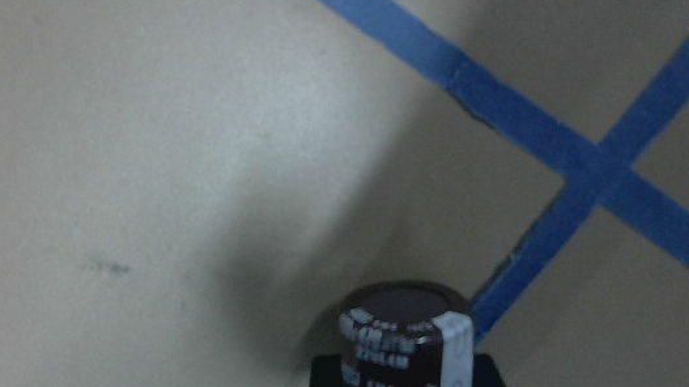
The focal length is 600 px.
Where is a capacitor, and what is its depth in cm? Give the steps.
Location: (407, 330)
Edge pixels: (343, 384), (471, 384)
Span in the image = 471 − 343 = 128 px
True span ≈ 2.9 cm
Depth = focal length × true span ÷ span in the image = 600 × 2.9 ÷ 128 = 13.6 cm
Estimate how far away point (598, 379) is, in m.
0.17
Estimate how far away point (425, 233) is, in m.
0.16
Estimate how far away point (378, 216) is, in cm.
16.3
